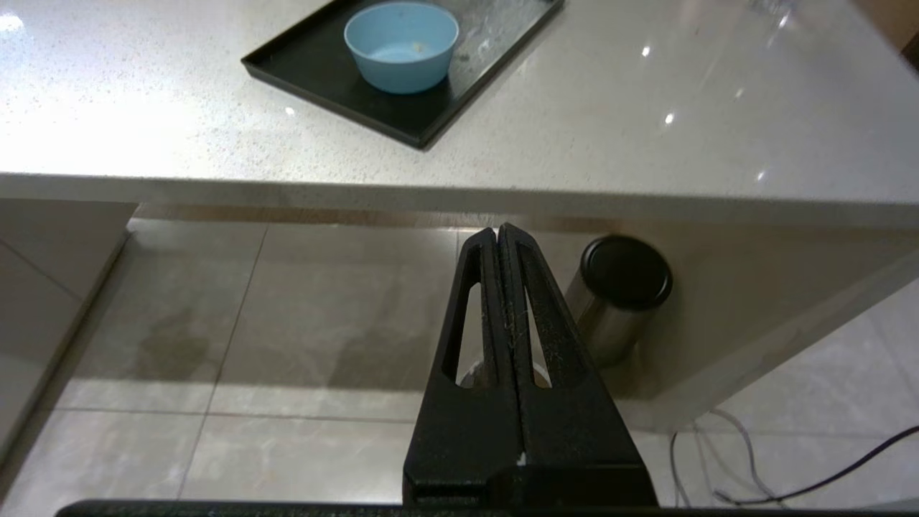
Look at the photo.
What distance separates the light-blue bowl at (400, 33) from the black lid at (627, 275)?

About 72.1 centimetres, straight-line.

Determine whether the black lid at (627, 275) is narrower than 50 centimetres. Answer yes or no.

Yes

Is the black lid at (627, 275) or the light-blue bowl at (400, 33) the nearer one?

The light-blue bowl, by the look of it.

